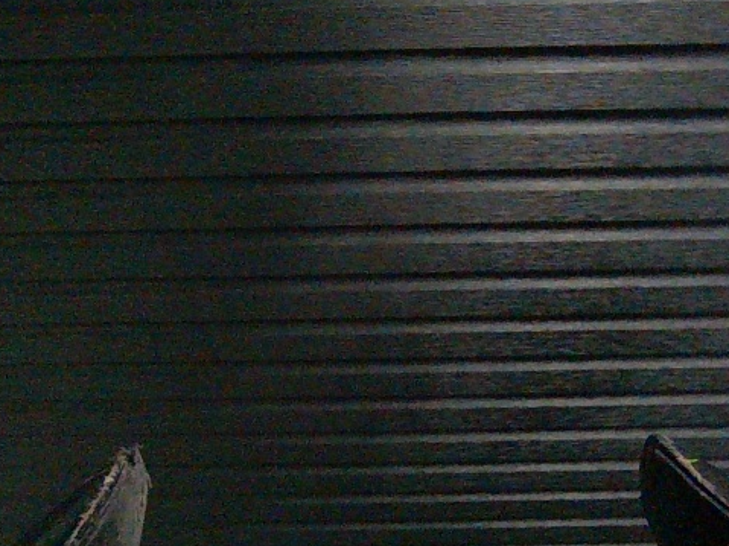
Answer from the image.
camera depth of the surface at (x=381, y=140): 9.5 in
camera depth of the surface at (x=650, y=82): 9.4 in
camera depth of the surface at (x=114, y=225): 10.0 in
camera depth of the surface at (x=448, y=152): 9.7 in
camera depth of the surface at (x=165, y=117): 9.3 in
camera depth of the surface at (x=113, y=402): 11.5 in
